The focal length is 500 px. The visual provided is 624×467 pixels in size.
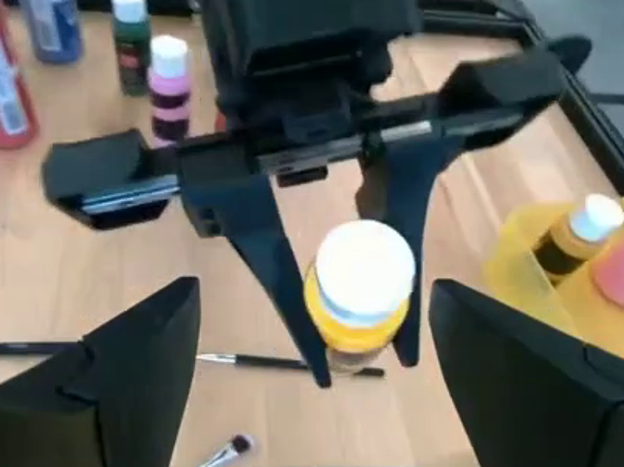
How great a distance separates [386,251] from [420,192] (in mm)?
43

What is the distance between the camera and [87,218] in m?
0.178

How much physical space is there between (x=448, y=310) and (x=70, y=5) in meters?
0.479

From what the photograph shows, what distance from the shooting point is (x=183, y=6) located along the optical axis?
549 millimetres

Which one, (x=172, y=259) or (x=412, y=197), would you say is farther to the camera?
(x=172, y=259)

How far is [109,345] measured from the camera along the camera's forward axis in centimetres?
7.1

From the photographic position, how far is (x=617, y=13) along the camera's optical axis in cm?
275.9

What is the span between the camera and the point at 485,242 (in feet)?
1.489

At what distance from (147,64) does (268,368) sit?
0.297 m

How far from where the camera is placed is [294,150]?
18.1 centimetres

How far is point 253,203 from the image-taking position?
16.4cm

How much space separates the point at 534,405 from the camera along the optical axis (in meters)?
0.075

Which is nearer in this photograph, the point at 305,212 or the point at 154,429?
the point at 154,429

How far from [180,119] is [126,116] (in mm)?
74

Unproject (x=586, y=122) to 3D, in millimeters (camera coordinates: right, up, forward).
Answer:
(300, 122, 570)

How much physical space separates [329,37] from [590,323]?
385mm

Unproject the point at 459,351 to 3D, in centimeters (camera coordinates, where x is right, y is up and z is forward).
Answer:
(2.7, -2.2, 9.6)

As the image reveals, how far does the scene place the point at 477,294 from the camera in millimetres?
100

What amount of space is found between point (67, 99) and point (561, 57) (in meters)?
0.570

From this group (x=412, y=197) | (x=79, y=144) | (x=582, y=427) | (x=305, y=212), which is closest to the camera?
(x=582, y=427)

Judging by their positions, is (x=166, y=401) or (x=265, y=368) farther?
(x=265, y=368)

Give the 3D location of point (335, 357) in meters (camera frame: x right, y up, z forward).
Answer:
(0.008, -0.044, 0.180)

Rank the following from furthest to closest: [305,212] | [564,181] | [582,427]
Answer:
[564,181] → [305,212] → [582,427]
